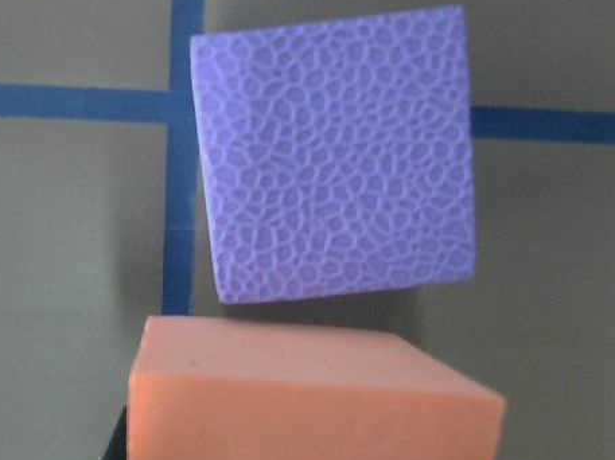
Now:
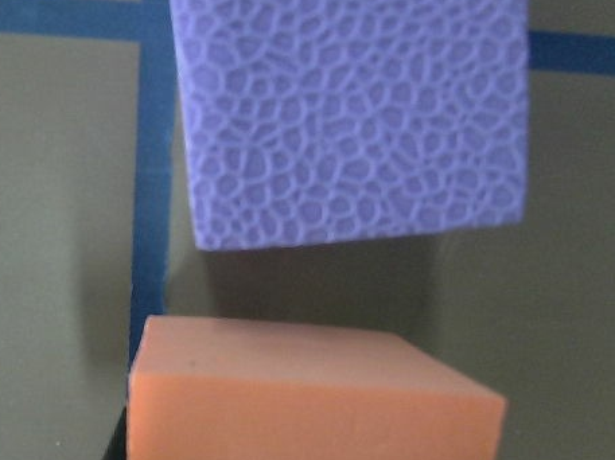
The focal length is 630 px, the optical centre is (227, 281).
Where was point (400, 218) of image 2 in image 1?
[377, 277]
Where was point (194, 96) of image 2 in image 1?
[216, 188]
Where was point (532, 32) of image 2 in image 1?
[495, 108]
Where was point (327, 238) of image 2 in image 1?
[321, 293]
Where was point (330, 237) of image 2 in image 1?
[323, 292]
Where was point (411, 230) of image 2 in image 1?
[387, 286]
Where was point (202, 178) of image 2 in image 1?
[223, 250]
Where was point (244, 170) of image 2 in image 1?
[255, 243]
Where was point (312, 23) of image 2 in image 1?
[306, 133]
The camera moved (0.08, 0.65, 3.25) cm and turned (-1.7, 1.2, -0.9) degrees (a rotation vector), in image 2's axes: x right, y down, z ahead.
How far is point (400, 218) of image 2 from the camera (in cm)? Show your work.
Same point in image 1: (377, 277)
Lens distortion: small
Without the rotation = (377, 277) rotated by (1.7, -1.2, 0.9) degrees = (363, 261)
Disparity in y = 261 − 218 = 43 px
Pixels from centre = 261 − 281 = -20 px
Depth = (focal length × move down − pixels from centre × move ahead) / disparity = (630 × 0.65 − (-20) × 3.25) / 43 = (409.5 − (-65)) / 43 = 474.5 / 43 = 11.0 cm
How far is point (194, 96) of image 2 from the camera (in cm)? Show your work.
Same point in image 1: (216, 188)
Lens distortion: small
Without the rotation = (216, 188) rotated by (1.7, -1.2, 0.9) degrees = (204, 168)
Disparity in y = 168 − 96 = 72 px
Pixels from centre = 168 − 281 = -113 px
Depth = (focal length × move down − pixels from centre × move ahead) / disparity = (630 × 0.65 − (-113) × 3.25) / 72 = (409.5 − (-367.25)) / 72 = 776.75 / 72 = 10.8 cm
